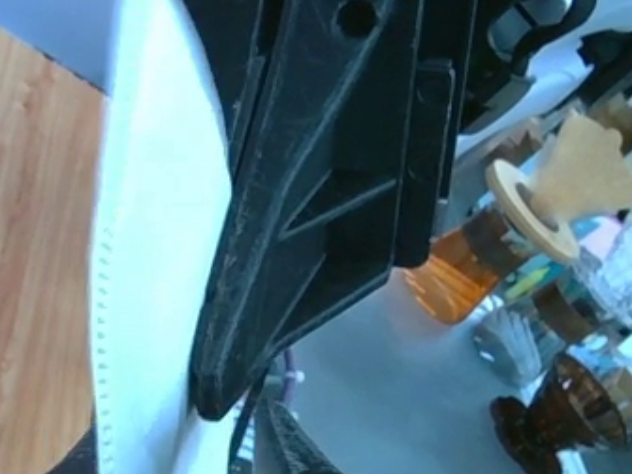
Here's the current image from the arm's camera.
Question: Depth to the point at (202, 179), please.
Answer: About 12.9 centimetres.

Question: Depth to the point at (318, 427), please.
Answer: About 59.5 centimetres.

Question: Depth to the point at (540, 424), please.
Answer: About 78.8 centimetres.

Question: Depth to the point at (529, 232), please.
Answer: About 77.9 centimetres.

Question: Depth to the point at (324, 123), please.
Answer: About 15.6 centimetres.

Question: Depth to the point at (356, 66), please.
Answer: About 15.6 centimetres.

